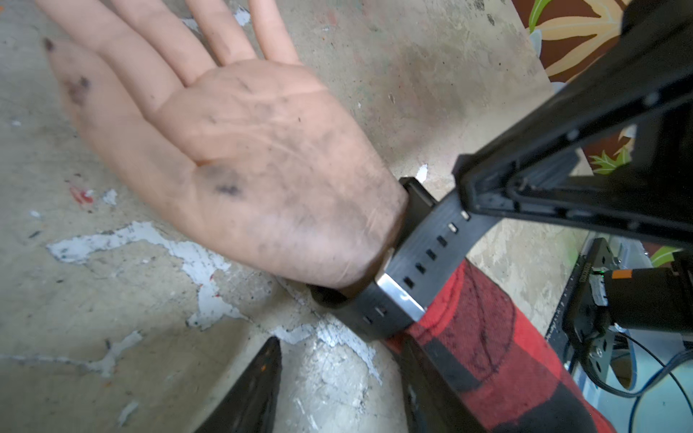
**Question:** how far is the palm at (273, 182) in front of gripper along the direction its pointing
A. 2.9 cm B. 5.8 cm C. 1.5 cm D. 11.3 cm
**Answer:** C.

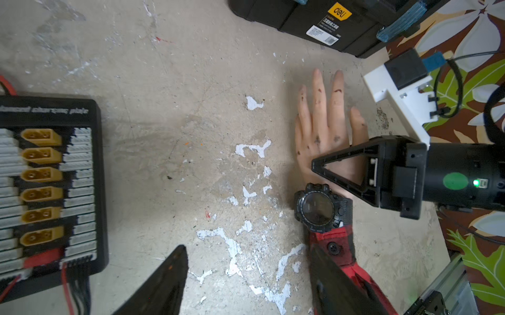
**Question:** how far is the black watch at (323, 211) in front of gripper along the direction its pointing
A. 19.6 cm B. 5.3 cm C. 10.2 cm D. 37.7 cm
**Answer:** C.

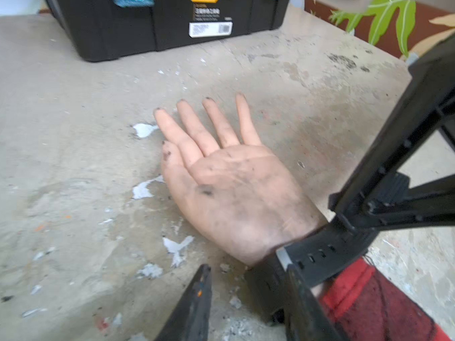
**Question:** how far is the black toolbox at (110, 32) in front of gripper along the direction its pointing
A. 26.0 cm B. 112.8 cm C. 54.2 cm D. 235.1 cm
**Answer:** A.

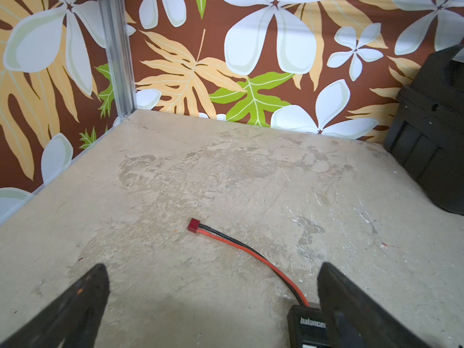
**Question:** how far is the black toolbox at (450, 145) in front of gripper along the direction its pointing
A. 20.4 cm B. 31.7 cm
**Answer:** A.

